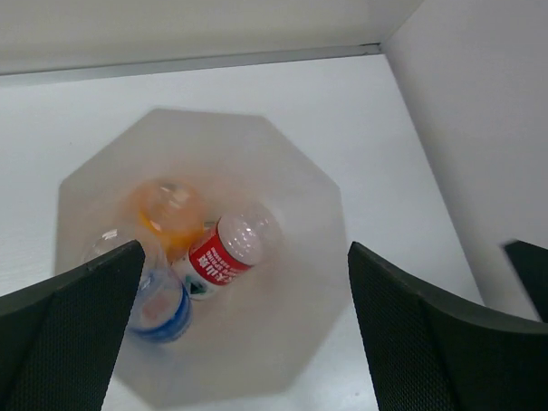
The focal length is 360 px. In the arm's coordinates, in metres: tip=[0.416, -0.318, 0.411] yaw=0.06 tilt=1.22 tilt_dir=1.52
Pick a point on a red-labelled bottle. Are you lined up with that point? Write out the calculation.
Red-labelled bottle: at (226, 256)
Where the gripper would land if lowered straight down: (183, 292)
Offset right in the picture ≈ 0.038 m
Offset up in the picture ≈ 0.036 m
Picture right, in the arm's axes = (cos(yaw), sin(yaw)) = (cos(0.06), sin(0.06)) = (0.998, 0.060)
Picture up, in the arm's axes = (-sin(yaw), cos(yaw)) = (-0.060, 0.998)
Move = offset right × picture right + offset up × picture up = 0.038 × (0.998, 0.060) + 0.036 × (-0.060, 0.998) = (0.036, 0.038) m
Goal = tip + move = (0.416, -0.318) + (0.036, 0.038) = (0.452, -0.280) m
Length of the move = √(0.036² + 0.038²) = 0.052 m
Lined up (within 0.02 m)? 0.052 ≥ 0.02, so no
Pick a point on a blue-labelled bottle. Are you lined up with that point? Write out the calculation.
Blue-labelled bottle: at (163, 312)
Where the gripper would land if lowered straight down: (183, 292)
Offset right in the picture ≈ -0.019 m
Offset up in the picture ≈ -0.021 m
Picture right, in the arm's axes = (cos(yaw), sin(yaw)) = (cos(0.06), sin(0.06)) = (0.998, 0.060)
Picture up, in the arm's axes = (-sin(yaw), cos(yaw)) = (-0.060, 0.998)
Move = offset right × picture right + offset up × picture up = -0.019 × (0.998, 0.060) + (-0.021) × (-0.060, 0.998) = (-0.018, -0.022) m
Goal = tip + move = (0.416, -0.318) + (-0.018, -0.022) = (0.398, -0.340) m
Length of the move = √((-0.018)² + (-0.022)²) = 0.028 m
Lined up (within 0.02 m)? 0.028 ≥ 0.02, so no
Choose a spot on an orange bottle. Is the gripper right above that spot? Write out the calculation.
Orange bottle: at (169, 208)
Where the gripper would land if lowered straight down: (183, 292)
Offset right in the picture ≈ -0.022 m
Offset up in the picture ≈ 0.086 m
Picture right, in the arm's axes = (cos(yaw), sin(yaw)) = (cos(0.06), sin(0.06)) = (0.998, 0.060)
Picture up, in the arm's axes = (-sin(yaw), cos(yaw)) = (-0.060, 0.998)
Move = offset right × picture right + offset up × picture up = -0.022 × (0.998, 0.060) + 0.086 × (-0.060, 0.998) = (-0.027, 0.085) m
Goal = tip + move = (0.416, -0.318) + (-0.027, 0.085) = (0.389, -0.233) m
Length of the move = √((-0.027)² + 0.085²) = 0.089 m
Lined up (within 0.02 m)? 0.089 ≥ 0.02, so no
